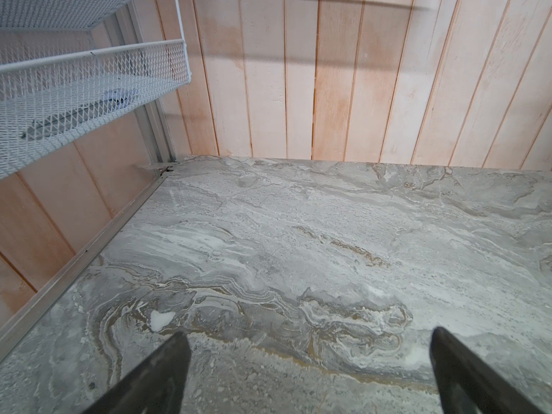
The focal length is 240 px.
Tell me how far into the scene the rack at 41,101 sits, measured from the camera.
a. 4.0 centimetres
b. 17.3 centimetres
c. 8.4 centimetres
d. 2.0 centimetres
b
What is the lateral distance, with direction, from the gripper tips to the rack at 41,101?
a. 18.9 centimetres left
b. 18.9 centimetres right
a
How far is the rack at 41,101 displaced vertically from the end effector's aim, in the end effector frame?
a. 7.2 centimetres down
b. 7.2 centimetres up
b
